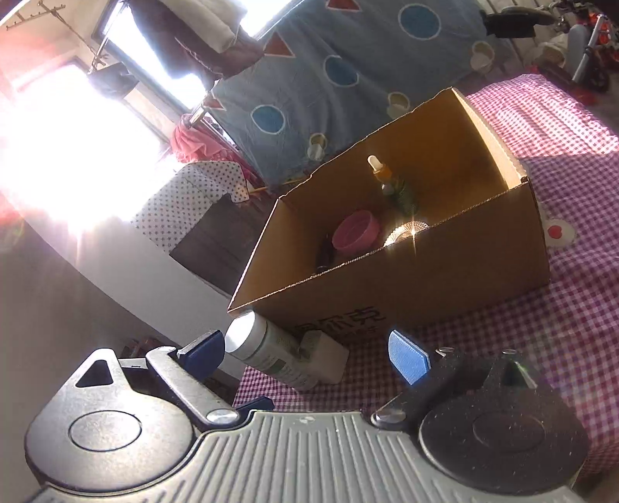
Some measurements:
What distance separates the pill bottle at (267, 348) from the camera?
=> About 25.5 cm.
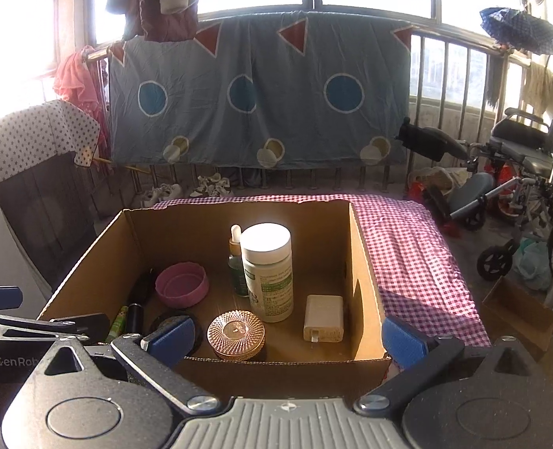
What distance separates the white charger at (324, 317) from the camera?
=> About 28.4 cm.
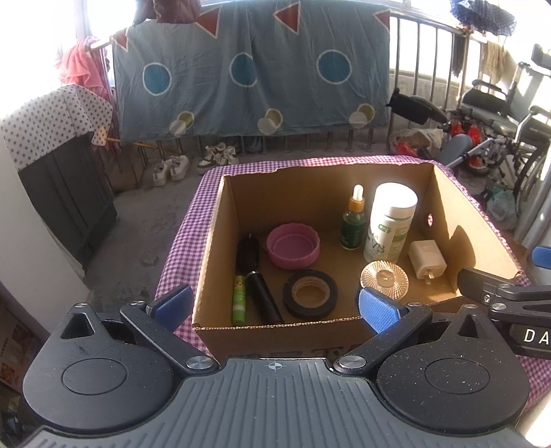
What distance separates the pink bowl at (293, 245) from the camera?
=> About 34.4 cm.
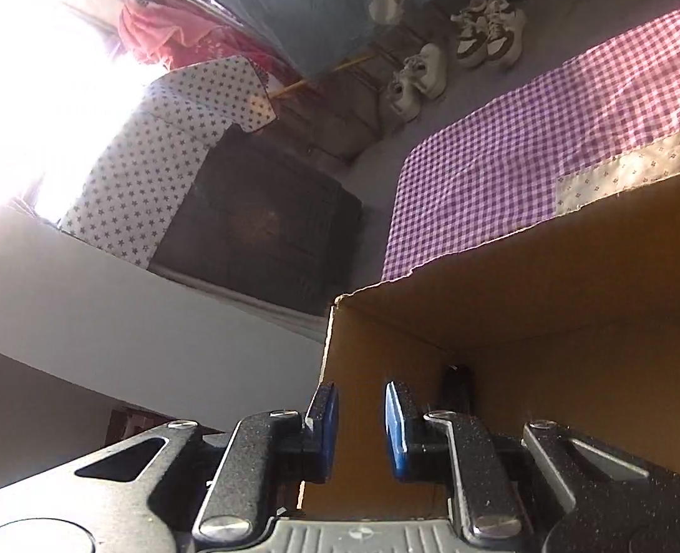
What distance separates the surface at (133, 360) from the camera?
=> About 84.7 cm.
